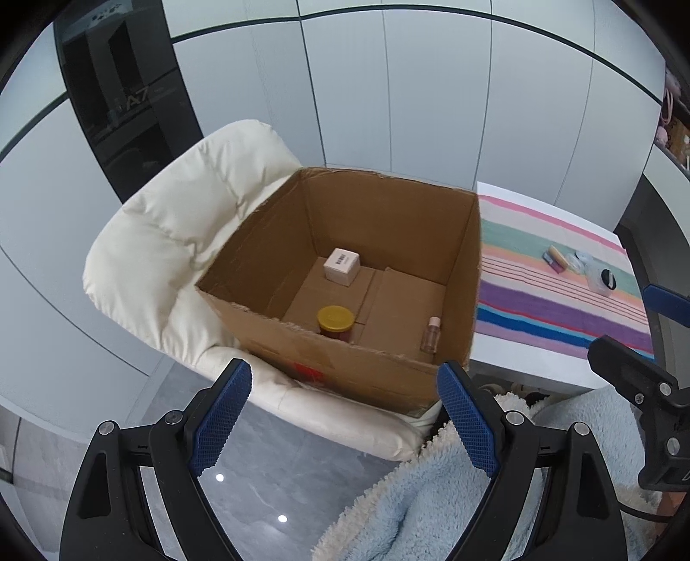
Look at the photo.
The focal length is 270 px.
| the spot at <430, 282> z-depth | 50 cm |
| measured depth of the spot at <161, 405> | 80 cm |
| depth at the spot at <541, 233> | 51 cm |
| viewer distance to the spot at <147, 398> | 79 cm |
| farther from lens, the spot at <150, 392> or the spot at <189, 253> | the spot at <150, 392> |
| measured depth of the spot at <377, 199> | 41 cm |
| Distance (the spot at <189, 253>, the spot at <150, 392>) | 80 cm |
